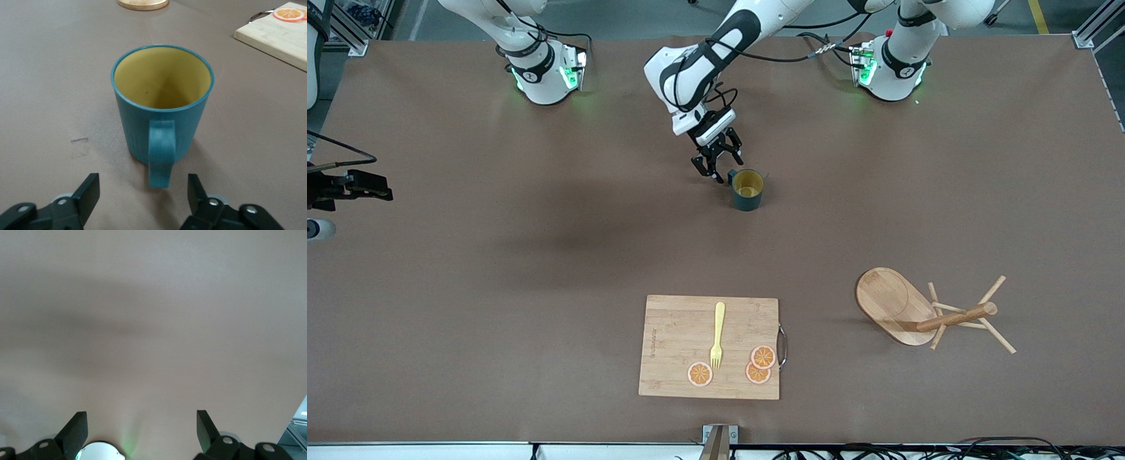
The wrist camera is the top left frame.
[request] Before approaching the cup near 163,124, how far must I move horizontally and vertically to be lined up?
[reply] To line the gripper up with the cup near 163,124, it should move 1.6cm right and 6.0cm up.
